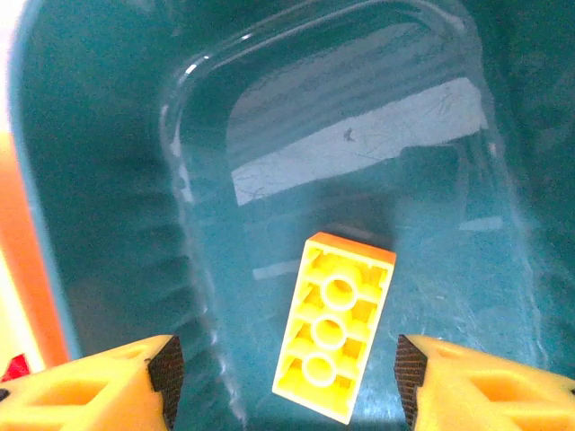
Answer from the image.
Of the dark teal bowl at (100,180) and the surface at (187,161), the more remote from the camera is the surface at (187,161).
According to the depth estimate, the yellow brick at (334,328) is 13.6 cm from the camera.
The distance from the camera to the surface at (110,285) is 13.6 cm.
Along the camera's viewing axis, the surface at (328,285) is 13.1 cm out.
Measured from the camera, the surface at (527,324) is 12.6 cm away.
